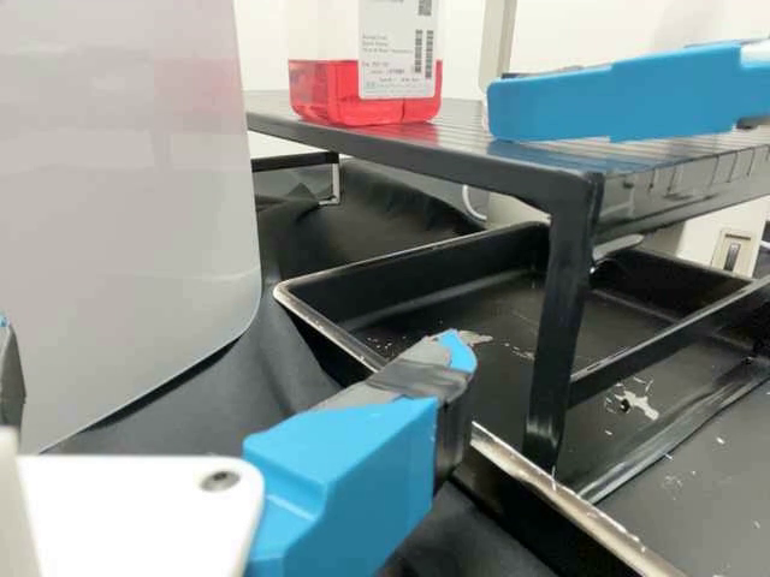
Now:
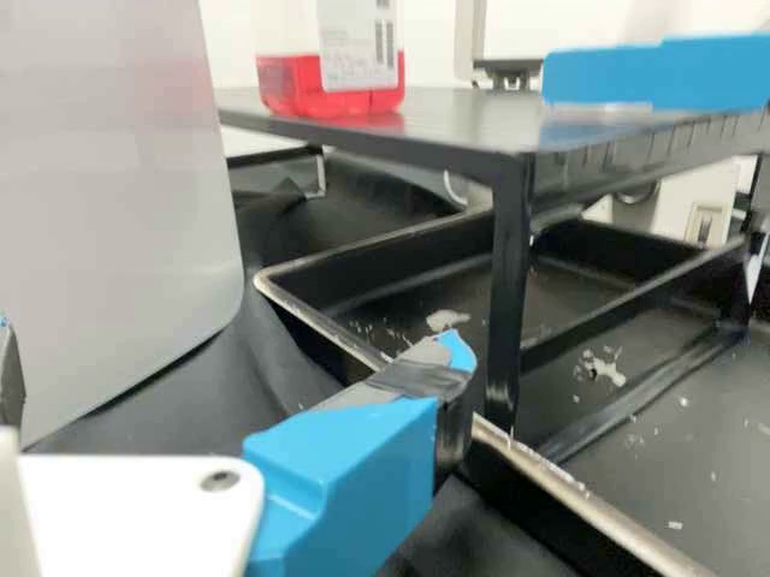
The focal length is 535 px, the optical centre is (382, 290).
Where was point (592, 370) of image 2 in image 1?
[623, 402]
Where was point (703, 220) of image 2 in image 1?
[730, 248]
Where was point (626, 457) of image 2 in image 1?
[665, 499]
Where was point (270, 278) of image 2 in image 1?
[289, 289]
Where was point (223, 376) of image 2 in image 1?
[237, 390]
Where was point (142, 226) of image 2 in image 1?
[162, 230]
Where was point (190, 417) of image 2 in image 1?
[202, 433]
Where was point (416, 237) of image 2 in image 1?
[438, 252]
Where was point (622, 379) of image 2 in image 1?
[655, 412]
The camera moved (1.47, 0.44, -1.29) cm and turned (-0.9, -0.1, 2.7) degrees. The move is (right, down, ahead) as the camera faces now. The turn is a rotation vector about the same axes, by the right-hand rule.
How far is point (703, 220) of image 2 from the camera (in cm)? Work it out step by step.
In image 1: (730, 248)
Lens distortion: small
Corrected for the turn = (730, 248) rotated by (0.9, 0.1, -2.7) degrees = (729, 223)
Disparity in x = 729 - 703 = 26 px
Pixels from centre = 729 - 382 = 347 px
Depth = (focal length * move right - pixels from centre * move ahead) / disparity = (535 * 1.47 - 347 * (-1.29)) / 26 = (786.45 - (-447.63)) / 26 = 1234.08 / 26 = 47.5 cm
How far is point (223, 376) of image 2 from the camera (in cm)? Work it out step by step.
In image 1: (237, 390)
Lens distortion: small
Corrected for the turn = (237, 390) rotated by (0.9, 0.1, -2.7) degrees = (243, 388)
Disparity in x = 243 - 223 = 20 px
Pixels from centre = 243 - 382 = -139 px
Depth = (focal length * move right - pixels from centre * move ahead) / disparity = (535 * 1.47 - (-139) * (-1.29)) / 20 = (786.45 - 179.31) / 20 = 607.14 / 20 = 30.4 cm
